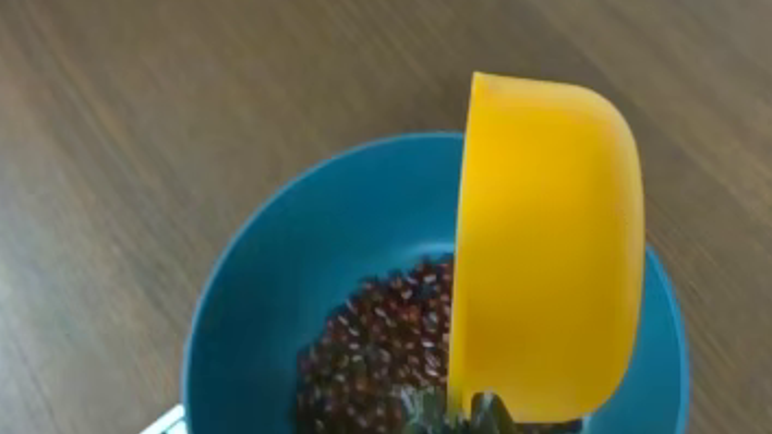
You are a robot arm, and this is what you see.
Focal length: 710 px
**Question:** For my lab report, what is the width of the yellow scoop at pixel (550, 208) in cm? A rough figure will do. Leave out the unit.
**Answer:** 3

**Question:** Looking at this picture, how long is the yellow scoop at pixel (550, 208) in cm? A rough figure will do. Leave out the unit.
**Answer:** 6

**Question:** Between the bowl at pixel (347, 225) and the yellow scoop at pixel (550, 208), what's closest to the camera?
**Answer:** yellow scoop

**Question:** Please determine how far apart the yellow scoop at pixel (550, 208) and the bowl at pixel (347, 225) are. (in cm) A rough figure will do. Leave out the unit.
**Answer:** 20

